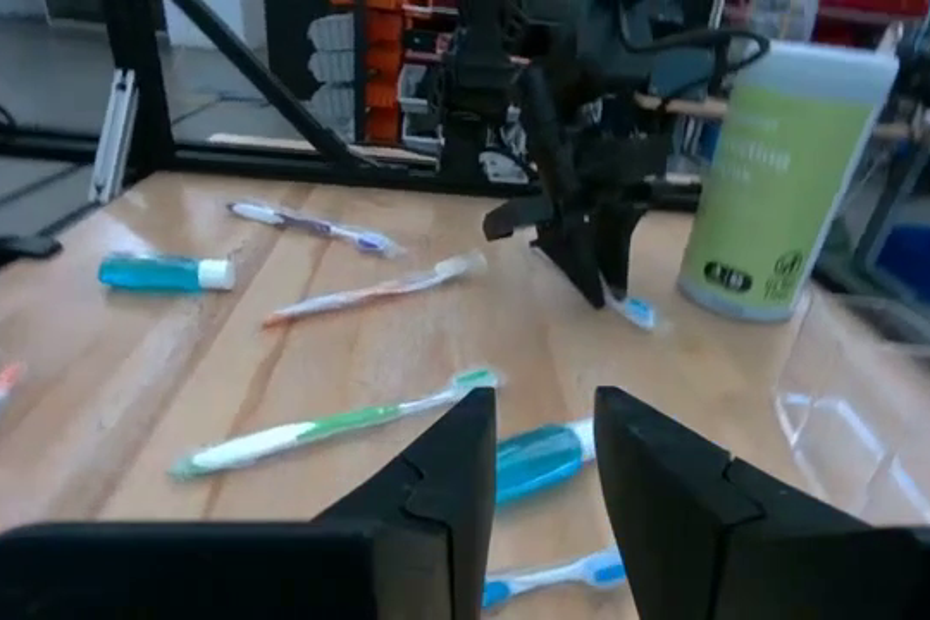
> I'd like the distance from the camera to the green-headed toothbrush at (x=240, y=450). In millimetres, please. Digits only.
286
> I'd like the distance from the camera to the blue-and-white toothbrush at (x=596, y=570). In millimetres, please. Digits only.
248
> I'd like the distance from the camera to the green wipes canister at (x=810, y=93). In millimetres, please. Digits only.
391
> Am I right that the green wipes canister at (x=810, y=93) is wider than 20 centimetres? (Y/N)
N
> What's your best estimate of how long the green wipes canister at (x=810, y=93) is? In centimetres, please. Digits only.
21
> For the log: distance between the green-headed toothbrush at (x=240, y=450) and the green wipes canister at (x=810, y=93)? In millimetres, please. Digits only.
433
